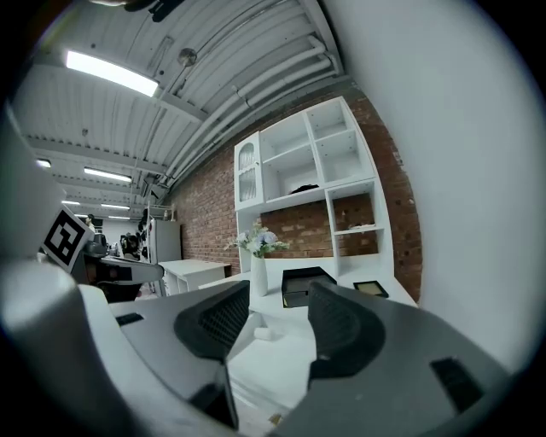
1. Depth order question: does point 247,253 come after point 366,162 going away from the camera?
yes
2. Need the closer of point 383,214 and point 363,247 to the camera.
point 383,214
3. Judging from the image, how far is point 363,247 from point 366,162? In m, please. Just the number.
0.553
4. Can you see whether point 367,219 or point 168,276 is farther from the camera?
point 168,276
